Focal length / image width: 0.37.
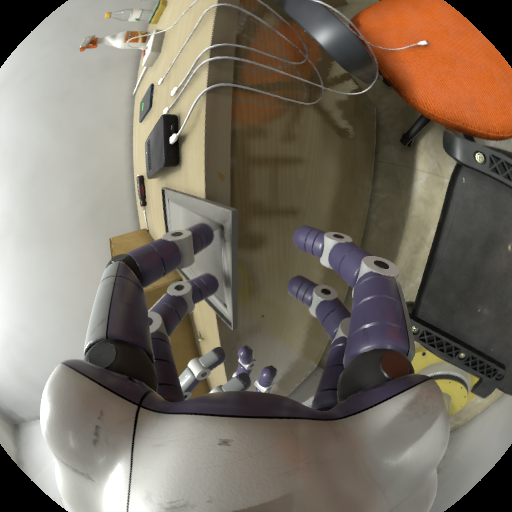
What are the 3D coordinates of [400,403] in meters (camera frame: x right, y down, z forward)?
(0.036, 0.036, 0.027)

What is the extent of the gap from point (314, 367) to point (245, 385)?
4.137 ft

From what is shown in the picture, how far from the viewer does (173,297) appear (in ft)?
0.540

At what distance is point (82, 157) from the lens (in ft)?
1.471

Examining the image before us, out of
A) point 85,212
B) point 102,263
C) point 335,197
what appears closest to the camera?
point 335,197

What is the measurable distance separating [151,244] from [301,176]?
0.309m

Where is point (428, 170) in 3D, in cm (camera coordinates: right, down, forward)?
(66.8, -33.1, 47.3)

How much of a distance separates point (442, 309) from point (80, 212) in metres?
1.121

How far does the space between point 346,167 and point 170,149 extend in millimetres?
462

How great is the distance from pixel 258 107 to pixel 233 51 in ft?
0.319

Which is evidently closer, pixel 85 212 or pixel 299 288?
pixel 299 288

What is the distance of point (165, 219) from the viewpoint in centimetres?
35.3

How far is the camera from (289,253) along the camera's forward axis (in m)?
0.403

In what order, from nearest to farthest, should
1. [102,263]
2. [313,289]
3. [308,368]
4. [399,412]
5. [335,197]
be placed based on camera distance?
[399,412] → [313,289] → [335,197] → [102,263] → [308,368]

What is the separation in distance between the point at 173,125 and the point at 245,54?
15.5cm

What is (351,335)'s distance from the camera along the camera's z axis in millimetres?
71

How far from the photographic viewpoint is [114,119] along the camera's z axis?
47.2 cm

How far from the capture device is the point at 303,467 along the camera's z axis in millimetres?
17

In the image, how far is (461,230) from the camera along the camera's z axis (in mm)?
178

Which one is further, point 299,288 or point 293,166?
point 293,166

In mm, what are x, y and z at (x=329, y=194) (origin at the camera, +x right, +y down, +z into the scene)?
(185, -155, 442)

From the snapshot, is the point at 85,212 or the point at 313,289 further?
the point at 85,212

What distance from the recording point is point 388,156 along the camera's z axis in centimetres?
58.3
